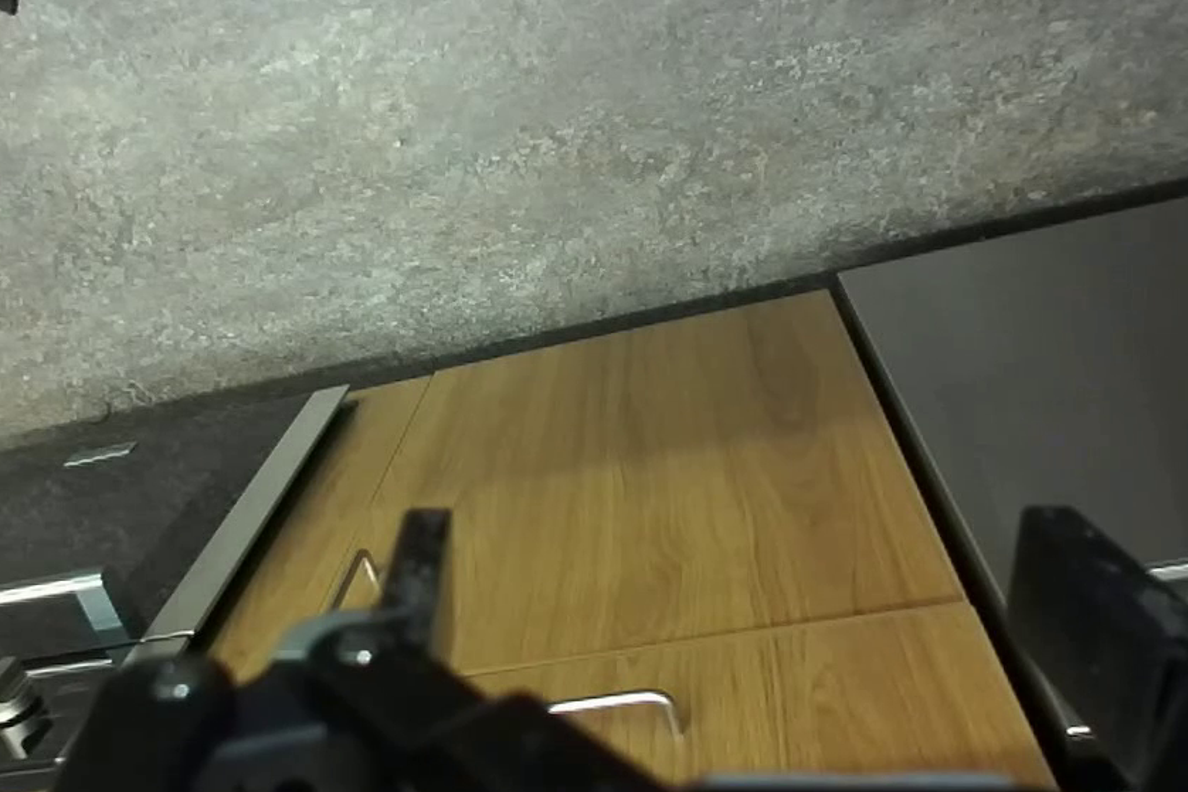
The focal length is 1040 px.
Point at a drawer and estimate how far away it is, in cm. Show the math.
Pixel: (662, 466)
Endpoints: (370, 531), (895, 444)
Size in pixels = √((895 − 370)² + (531 − 444)²) = 532 px
Physical size ≈ 43.1 cm
Depth = focal length × physical size ÷ size in pixels = 1040 × 43.1 ÷ 532 = 84.3 cm
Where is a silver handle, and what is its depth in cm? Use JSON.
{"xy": [642, 697], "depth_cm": 59.7}
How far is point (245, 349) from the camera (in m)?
1.367
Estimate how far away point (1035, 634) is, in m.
0.153
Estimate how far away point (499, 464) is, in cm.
94.2
